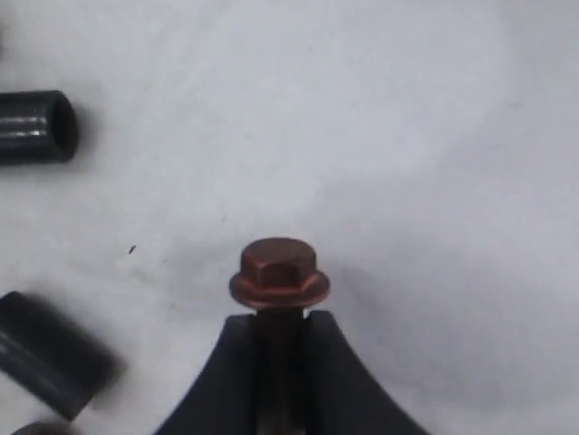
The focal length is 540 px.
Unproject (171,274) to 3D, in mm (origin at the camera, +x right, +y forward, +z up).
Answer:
(-29, 134, -14)

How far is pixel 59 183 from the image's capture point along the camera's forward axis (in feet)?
0.42

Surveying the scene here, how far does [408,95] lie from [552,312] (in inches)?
2.56

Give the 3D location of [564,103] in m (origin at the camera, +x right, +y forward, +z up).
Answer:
(0.064, 0.127, 0.027)

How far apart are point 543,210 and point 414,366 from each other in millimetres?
50

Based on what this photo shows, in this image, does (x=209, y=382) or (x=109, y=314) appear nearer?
(x=209, y=382)

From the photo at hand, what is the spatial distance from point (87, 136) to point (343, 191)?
0.06 m

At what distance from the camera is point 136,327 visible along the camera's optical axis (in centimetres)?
13.7

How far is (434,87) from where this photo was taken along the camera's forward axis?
4.96 inches

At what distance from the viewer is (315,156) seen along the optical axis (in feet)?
0.42

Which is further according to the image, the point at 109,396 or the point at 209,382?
the point at 109,396

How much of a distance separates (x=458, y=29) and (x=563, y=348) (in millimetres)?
83

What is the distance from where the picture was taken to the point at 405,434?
76 mm

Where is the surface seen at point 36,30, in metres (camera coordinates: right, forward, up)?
(-0.058, 0.122, 0.043)

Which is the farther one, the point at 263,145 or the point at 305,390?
the point at 263,145

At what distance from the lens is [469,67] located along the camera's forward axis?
0.411 feet

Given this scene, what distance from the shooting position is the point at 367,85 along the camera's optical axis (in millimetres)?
126

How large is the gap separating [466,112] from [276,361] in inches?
2.85

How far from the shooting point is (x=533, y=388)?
14.1 cm

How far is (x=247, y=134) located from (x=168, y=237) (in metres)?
0.03

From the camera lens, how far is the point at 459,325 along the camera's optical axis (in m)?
0.14
